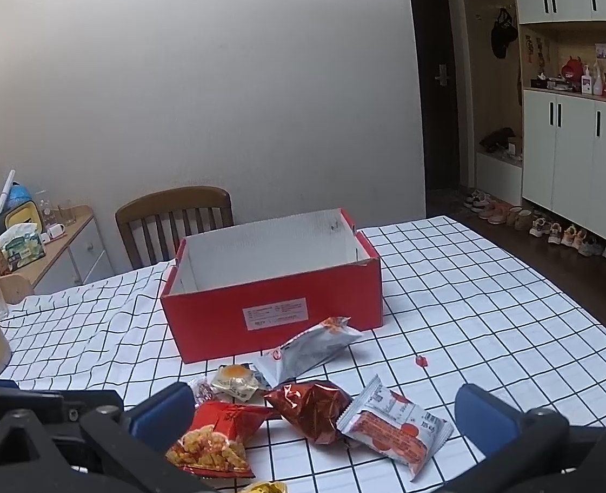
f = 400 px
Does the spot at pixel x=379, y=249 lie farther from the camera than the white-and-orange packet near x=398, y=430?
yes
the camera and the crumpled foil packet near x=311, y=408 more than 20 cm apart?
yes
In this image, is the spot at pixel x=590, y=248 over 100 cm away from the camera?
yes
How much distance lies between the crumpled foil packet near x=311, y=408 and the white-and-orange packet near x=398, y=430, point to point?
8.6 cm
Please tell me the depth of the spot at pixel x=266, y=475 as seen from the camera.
33.6 cm
